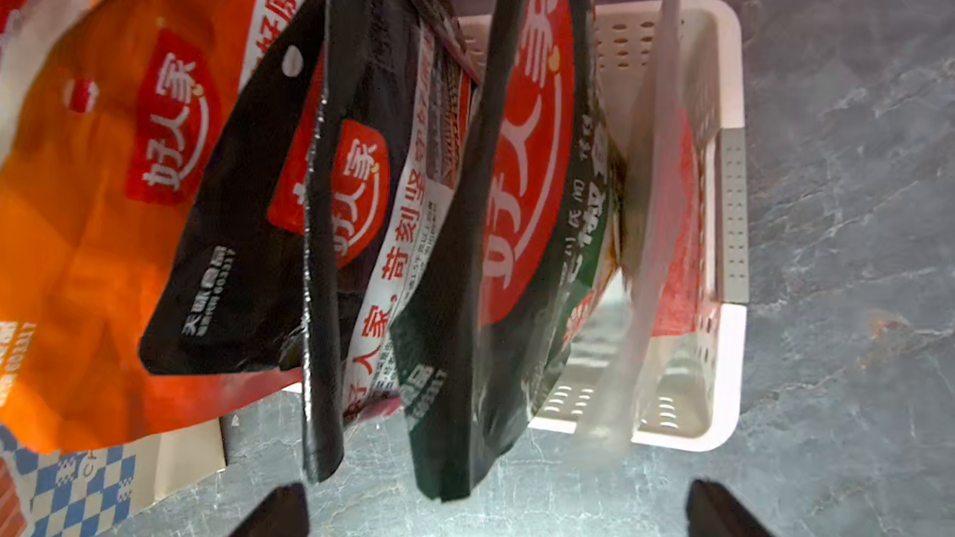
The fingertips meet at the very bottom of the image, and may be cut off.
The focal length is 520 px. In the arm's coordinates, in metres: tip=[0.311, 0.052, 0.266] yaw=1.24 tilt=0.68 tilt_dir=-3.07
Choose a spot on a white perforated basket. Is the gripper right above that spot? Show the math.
White perforated basket: pixel (690, 418)
Spot straight below the gripper: (609, 369)
Error right in the image ≈ 0.046 m
Error up in the image ≈ -0.016 m
Image right, in the arm's axes = (cos(yaw), sin(yaw)) = (cos(1.24), sin(1.24)) = (0.325, 0.946)
Image up, in the arm's axes = (-sin(yaw), cos(yaw)) = (-0.946, 0.325)
Move = error right · image right + error up · image up = 0.046 · (0.325, 0.946) + (-0.016) · (-0.946, 0.325) = (0.030, 0.038) m
Goal = tip + move = (0.311, 0.052) + (0.030, 0.038) = (0.341, 0.090) m
Distance to move = √(0.030² + 0.038²) = 0.048 m
Lined up (within 0.02 m)? 0.048 ≥ 0.02, so no
